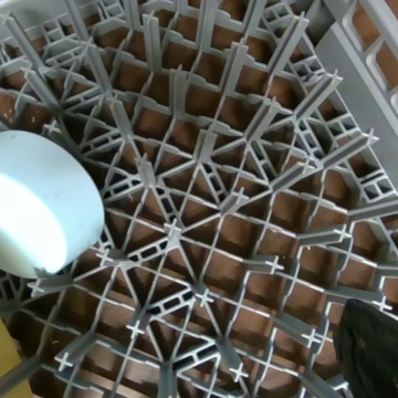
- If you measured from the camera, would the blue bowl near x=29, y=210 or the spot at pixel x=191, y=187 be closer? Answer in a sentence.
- Of the spot at pixel x=191, y=187 and the blue bowl near x=29, y=210, the one nearer the lens is the blue bowl near x=29, y=210.
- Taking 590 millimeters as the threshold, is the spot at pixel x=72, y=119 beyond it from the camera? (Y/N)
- N
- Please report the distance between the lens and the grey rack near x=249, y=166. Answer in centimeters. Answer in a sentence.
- From where the picture was taken, the grey rack near x=249, y=166 is about 35 centimeters away.
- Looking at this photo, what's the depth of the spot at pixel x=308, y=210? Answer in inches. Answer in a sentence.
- From the lens, the spot at pixel x=308, y=210 is about 13 inches away.
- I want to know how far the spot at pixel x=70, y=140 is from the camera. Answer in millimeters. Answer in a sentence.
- The z-distance from the camera to the spot at pixel x=70, y=140 is 338 millimeters.
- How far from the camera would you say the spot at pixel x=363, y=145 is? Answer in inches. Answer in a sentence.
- The range from the camera to the spot at pixel x=363, y=145 is 12 inches.
